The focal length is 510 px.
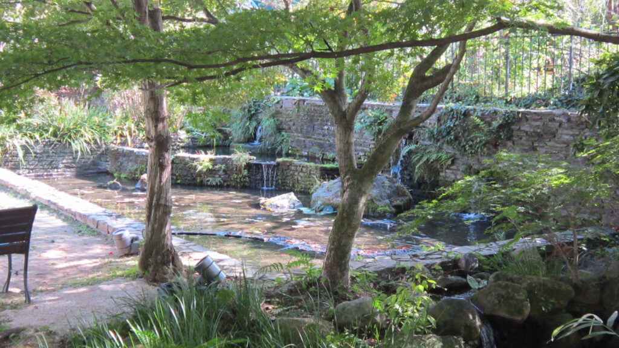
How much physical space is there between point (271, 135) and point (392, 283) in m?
13.4

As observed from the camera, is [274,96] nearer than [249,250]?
No

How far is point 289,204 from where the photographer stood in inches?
460

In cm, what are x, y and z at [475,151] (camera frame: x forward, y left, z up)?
(1107, -359, 48)

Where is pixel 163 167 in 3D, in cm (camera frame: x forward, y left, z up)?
(519, 148, 6)

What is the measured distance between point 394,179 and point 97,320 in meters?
8.77

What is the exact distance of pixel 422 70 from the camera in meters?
4.52

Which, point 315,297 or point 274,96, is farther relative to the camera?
point 274,96

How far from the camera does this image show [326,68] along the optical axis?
4.48 m

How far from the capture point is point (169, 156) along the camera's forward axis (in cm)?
529

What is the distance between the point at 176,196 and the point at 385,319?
391 inches

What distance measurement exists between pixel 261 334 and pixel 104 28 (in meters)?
2.35

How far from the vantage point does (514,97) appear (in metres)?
11.2

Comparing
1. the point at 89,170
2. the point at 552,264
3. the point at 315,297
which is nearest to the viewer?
the point at 315,297

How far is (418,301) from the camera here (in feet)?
12.8

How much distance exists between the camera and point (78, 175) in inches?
626

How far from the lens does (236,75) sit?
3.88m

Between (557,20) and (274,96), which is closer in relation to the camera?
(557,20)

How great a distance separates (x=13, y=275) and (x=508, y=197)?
5273mm

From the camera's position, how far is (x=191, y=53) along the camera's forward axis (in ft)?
10.5

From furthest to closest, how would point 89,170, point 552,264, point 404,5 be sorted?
point 89,170 > point 552,264 > point 404,5

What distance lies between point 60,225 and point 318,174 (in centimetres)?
688

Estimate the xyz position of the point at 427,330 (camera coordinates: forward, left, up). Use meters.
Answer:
(3.89, -0.90, -1.19)
